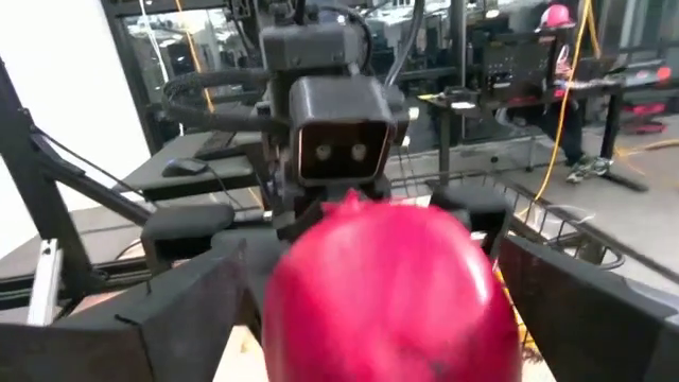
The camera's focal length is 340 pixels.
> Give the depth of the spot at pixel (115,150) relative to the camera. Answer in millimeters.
Approx. 3138 millimeters
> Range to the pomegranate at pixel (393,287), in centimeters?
Approx. 9 centimeters
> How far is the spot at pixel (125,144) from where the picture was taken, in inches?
Approx. 129 inches
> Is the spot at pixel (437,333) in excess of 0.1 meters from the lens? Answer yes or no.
No
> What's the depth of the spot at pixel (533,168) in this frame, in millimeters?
Approx. 2951 millimeters
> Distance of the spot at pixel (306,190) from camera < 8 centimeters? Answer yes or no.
No
